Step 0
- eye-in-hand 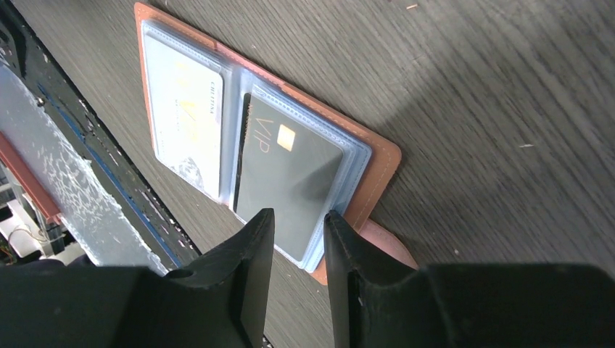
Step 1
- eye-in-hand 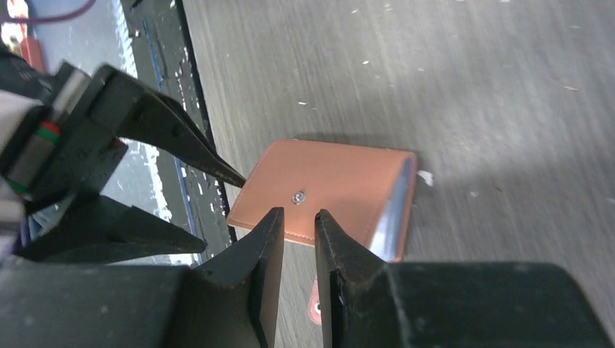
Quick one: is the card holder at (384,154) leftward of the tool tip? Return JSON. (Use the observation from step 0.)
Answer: {"result": false}
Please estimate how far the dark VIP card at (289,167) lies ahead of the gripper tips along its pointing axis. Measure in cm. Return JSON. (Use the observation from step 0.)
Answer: {"result_cm": 1.6}
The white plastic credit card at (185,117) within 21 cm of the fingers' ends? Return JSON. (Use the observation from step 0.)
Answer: {"result": true}
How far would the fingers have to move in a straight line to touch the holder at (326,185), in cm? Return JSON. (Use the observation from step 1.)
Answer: {"result_cm": 4.0}
